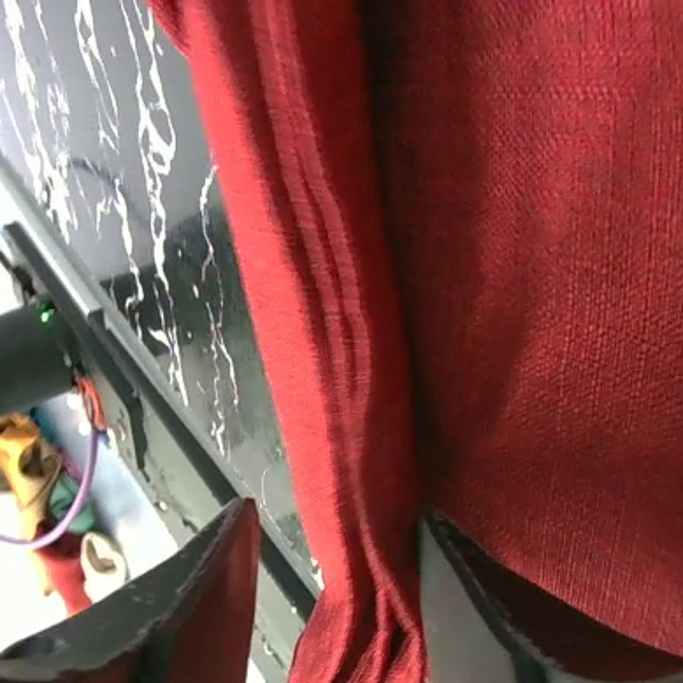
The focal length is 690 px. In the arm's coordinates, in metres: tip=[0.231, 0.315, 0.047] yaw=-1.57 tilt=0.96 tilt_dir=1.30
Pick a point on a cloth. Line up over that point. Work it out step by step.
Cloth: pixel (564, 244)
Going straight down, the gripper lands at: (334, 516)
Gap right in the picture ≈ 0.021 m
Gap up in the picture ≈ 0.060 m
Picture right, in the arm's axes = (cos(yaw), sin(yaw)) = (cos(-1.57), sin(-1.57)) = (0.001, -1.000)
Picture up, in the arm's axes = (-sin(yaw), cos(yaw)) = (1.000, 0.001)
Move = gap right · picture right + gap up · picture up = 0.021 · (0.001, -1.000) + 0.060 · (1.000, 0.001) = (0.060, -0.021) m
Target = tip + move = (0.231, 0.315) + (0.060, -0.021) = (0.291, 0.294) m
Length of the move = √(0.060² + (-0.021)²) = 0.064 m
Lined up before the move (within 0.02 m)? 0.064 ≥ 0.02, so no
